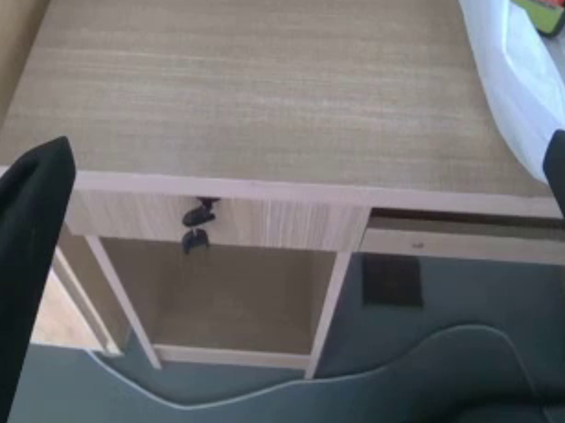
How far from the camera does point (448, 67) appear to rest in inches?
22.08

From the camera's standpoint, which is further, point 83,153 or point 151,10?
point 151,10

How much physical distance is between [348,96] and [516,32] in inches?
6.06

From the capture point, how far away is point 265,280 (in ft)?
3.556

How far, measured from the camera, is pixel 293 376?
1.122 metres

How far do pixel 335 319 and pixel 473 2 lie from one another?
0.775 meters

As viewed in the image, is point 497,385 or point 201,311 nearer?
point 201,311

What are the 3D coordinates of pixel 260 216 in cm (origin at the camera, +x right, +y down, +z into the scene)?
(-2.2, 0.5, 55.9)

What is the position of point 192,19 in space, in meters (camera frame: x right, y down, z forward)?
(-0.087, -0.183, 0.573)

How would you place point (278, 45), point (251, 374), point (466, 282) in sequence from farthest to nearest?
point (466, 282), point (251, 374), point (278, 45)

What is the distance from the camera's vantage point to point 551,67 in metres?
0.413

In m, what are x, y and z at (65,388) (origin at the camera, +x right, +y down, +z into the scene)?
(-0.391, 0.319, 1.087)

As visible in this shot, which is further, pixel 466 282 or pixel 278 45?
pixel 466 282

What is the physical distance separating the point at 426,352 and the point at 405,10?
2.424 ft

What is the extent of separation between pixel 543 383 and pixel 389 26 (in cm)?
82.7

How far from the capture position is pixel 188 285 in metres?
1.066

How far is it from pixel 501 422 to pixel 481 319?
0.187m

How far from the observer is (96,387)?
1.092 metres

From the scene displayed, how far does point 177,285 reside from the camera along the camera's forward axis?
1064 millimetres

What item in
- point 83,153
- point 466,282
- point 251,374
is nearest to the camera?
point 83,153

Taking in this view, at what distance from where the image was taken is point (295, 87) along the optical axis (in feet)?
1.757

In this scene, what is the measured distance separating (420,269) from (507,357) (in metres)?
0.225

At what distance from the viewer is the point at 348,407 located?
1.099m
